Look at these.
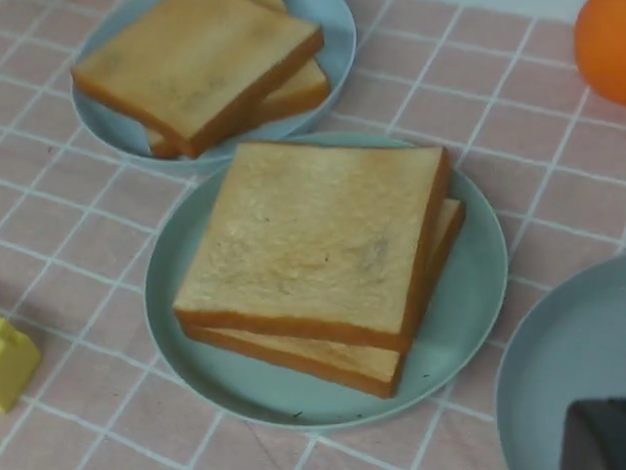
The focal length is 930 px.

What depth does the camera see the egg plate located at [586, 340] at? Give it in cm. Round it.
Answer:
43
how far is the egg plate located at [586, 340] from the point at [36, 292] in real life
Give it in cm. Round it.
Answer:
29
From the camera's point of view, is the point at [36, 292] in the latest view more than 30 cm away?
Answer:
Yes
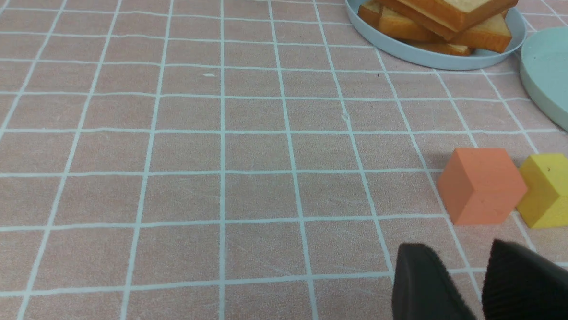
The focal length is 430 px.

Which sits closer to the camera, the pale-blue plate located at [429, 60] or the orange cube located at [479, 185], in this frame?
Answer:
orange cube
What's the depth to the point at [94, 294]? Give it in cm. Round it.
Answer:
22
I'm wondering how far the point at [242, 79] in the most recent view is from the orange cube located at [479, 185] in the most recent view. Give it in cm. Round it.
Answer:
20
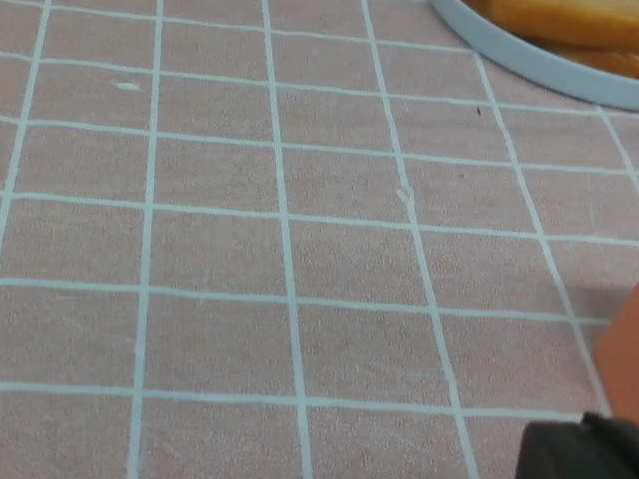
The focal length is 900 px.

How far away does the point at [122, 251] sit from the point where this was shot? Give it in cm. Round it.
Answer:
30
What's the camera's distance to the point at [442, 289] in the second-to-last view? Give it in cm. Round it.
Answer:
9
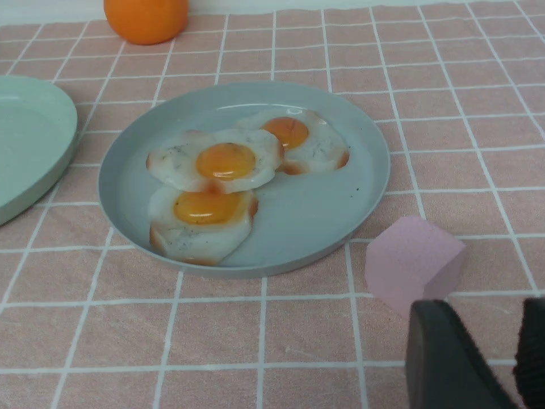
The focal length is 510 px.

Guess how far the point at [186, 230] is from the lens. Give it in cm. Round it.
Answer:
30
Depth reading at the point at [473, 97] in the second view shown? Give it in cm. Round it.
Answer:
38
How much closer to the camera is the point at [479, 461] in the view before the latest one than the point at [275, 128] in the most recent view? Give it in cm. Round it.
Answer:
9
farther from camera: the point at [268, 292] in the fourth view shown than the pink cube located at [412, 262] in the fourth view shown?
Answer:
Yes
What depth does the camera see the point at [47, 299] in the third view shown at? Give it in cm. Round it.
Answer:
27
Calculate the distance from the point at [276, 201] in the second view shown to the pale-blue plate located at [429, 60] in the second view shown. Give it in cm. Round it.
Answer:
21
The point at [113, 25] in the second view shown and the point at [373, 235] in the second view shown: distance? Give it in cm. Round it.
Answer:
30
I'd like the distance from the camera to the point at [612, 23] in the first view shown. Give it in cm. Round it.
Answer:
49
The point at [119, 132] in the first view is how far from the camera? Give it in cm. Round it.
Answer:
57
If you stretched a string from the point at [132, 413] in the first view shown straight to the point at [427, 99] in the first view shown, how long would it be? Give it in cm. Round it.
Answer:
25
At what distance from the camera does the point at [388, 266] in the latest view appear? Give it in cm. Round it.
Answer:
24
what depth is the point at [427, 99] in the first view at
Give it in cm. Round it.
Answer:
56
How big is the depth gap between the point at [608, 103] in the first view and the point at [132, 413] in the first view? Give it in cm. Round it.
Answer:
8
